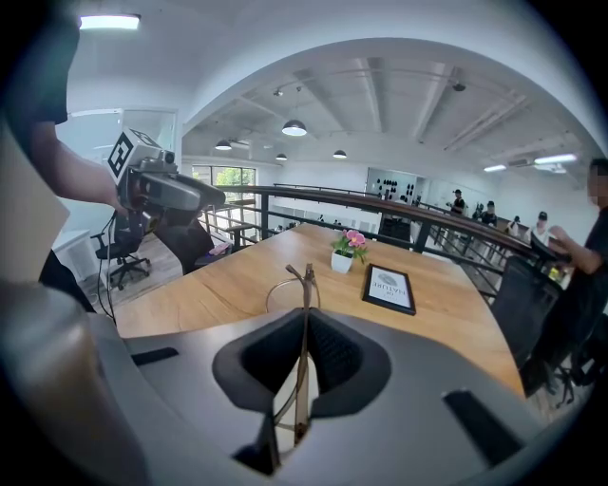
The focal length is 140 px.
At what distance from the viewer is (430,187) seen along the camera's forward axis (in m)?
4.691

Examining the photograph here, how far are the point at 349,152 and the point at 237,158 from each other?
4.554 meters

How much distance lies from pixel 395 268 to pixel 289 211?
578.2cm

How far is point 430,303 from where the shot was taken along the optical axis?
0.343 meters

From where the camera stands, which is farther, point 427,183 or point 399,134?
point 427,183

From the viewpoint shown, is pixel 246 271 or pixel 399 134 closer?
pixel 246 271

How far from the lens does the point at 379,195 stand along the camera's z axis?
568.0cm

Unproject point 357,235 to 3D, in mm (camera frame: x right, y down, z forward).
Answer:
(156, -15, 422)

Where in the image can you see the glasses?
(302, 285)

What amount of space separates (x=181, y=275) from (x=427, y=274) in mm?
2286

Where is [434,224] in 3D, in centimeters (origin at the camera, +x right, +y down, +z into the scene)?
(74.9, -9.6, 67.5)

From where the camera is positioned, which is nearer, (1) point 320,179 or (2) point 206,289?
(2) point 206,289

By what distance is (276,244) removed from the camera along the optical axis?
0.648m

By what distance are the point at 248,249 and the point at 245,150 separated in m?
6.239

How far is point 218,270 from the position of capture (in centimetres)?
42.7

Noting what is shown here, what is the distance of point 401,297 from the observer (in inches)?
14.14

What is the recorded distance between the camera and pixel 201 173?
15.440 ft

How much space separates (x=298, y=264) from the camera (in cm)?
51.0
